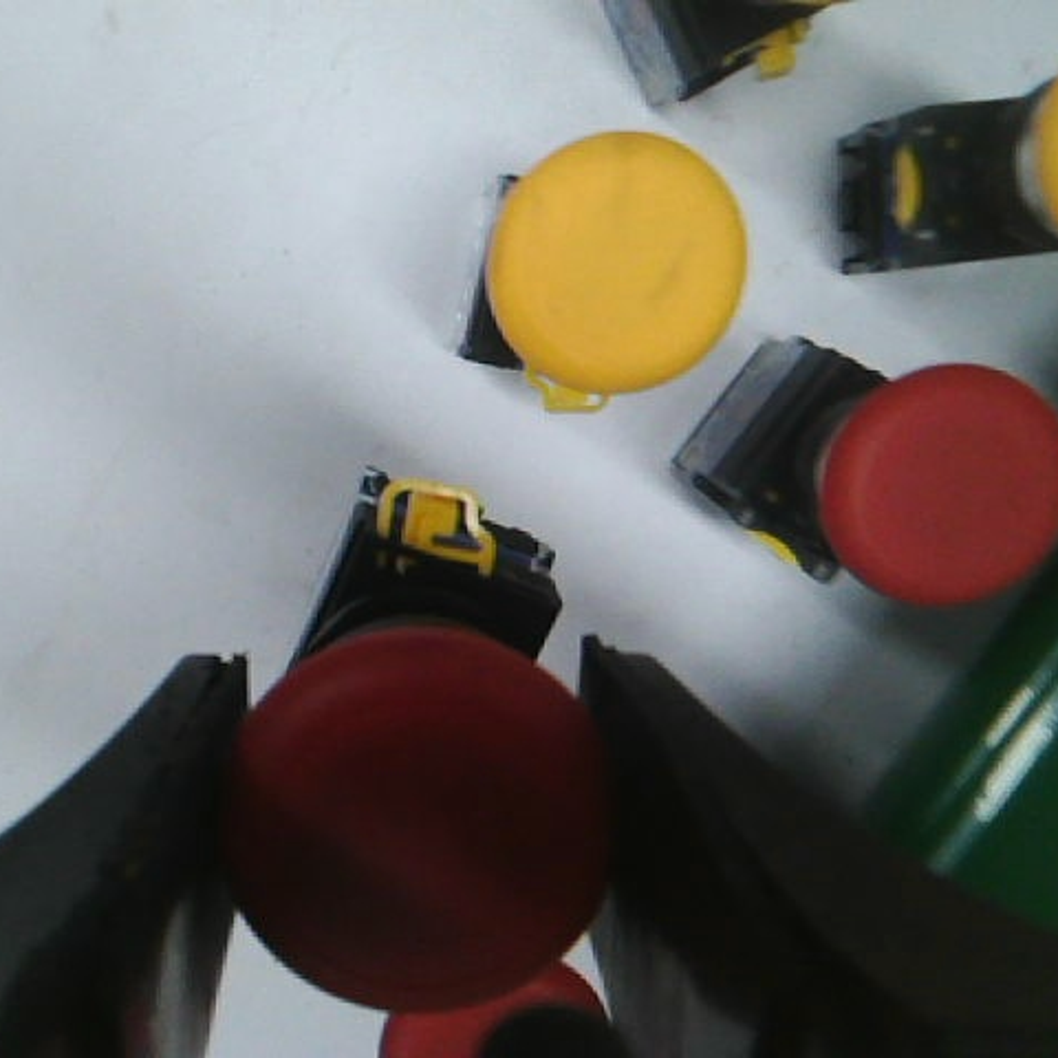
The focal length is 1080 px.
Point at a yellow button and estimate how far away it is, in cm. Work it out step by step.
Location: (616, 265)
Edges: (488, 263), (746, 263)
Size in pixels = 746 - 488 = 258 px
Actual size ≈ 3.8 cm
Depth = focal length × actual size / size in pixels = 1080 × 3.8 / 258 = 15.9 cm
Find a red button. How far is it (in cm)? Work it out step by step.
Location: (948, 472)
Edges: (946, 366), (946, 602)
Size in pixels = 602 - 366 = 236 px
Actual size ≈ 3.6 cm
Depth = focal length × actual size / size in pixels = 1080 × 3.6 / 236 = 16.5 cm
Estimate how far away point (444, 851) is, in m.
0.10
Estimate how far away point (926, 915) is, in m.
0.07
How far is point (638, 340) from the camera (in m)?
0.16
